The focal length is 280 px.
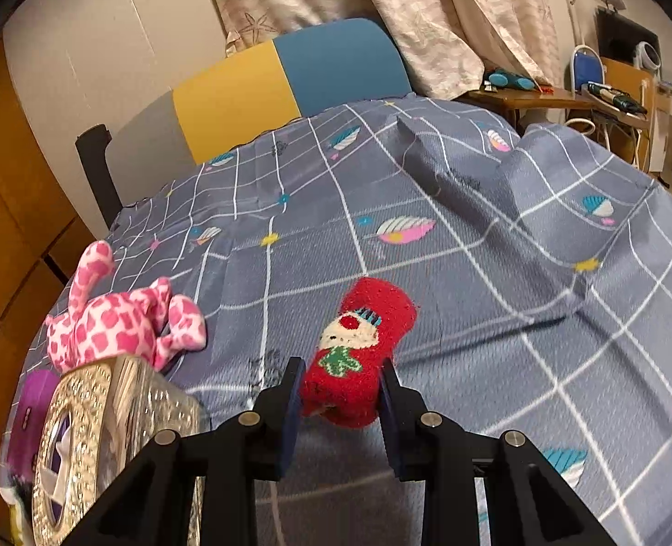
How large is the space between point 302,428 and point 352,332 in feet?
0.353

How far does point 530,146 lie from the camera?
29.9 cm

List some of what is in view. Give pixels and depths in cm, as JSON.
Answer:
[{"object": "grey checked bedspread", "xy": [479, 267], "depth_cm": 24.1}]

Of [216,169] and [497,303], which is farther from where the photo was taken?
[216,169]

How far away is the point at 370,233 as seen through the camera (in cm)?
32.0

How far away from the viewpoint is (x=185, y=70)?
797 millimetres

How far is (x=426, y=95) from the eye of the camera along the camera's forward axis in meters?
0.786

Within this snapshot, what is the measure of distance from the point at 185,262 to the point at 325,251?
23.3cm

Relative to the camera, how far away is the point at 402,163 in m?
0.414

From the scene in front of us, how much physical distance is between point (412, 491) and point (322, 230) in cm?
29.0

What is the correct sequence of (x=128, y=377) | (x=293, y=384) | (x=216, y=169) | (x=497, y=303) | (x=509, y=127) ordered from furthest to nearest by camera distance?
(x=216, y=169), (x=509, y=127), (x=497, y=303), (x=128, y=377), (x=293, y=384)

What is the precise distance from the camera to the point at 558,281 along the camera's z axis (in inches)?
7.26

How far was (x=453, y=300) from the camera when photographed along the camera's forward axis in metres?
0.224

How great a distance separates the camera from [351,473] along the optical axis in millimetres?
146

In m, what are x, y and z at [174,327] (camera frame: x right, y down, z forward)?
(-0.159, 0.051, 0.242)

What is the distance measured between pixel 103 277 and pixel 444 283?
1.143 ft

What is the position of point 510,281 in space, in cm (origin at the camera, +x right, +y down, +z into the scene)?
(15.5, 0.5, 21.7)

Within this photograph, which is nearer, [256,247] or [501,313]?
[501,313]
